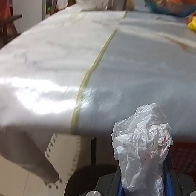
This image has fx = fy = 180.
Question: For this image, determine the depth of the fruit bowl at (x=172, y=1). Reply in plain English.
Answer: The camera is 0.573 m from the fruit bowl at (x=172, y=1).

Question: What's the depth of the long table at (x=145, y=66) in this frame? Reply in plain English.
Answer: Maybe 0.255 m.

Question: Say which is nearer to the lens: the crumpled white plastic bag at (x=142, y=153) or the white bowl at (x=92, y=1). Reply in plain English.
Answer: The crumpled white plastic bag is nearer.

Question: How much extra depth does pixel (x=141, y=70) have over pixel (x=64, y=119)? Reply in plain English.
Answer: Looks like 0.056 m.

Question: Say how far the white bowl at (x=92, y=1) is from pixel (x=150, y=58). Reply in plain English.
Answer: About 0.357 m apart.

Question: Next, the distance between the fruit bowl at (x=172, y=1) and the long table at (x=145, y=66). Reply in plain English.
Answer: Just about 0.487 m.

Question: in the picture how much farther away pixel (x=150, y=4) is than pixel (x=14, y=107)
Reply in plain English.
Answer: 0.434 m more distance.

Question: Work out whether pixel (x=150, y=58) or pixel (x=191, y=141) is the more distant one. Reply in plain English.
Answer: I'd go with pixel (x=150, y=58).

